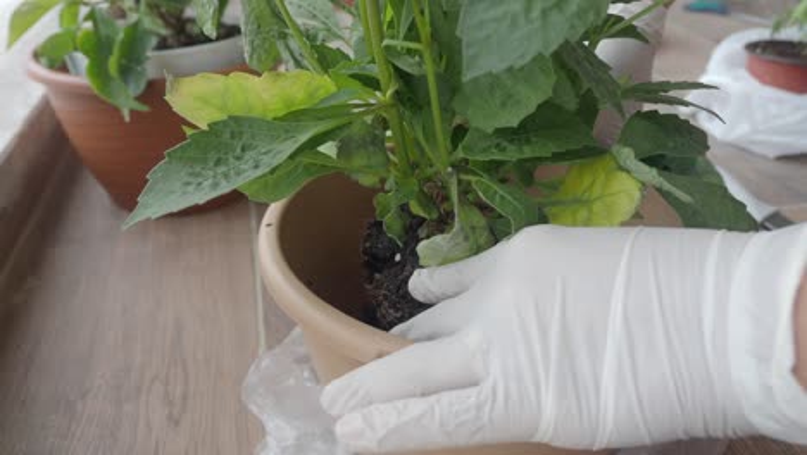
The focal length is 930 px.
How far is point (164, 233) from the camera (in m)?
0.925
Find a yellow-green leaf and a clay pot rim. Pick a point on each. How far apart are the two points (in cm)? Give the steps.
Yellow-green leaf: at (245, 95), depth: about 50.1 cm
Clay pot rim: at (85, 85), depth: about 83.6 cm
Offset across the image: about 20.9 cm
Depth offset = 83.6 - 50.1 = 33.5 cm
Distance = sqrt(offset across the image^2 + depth offset^2) = sqrt(20.9^2 + 33.5^2) = 39.5 cm
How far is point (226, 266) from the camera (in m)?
0.858
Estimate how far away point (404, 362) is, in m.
0.493
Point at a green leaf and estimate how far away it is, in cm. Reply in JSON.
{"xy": [221, 162], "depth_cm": 46.2}
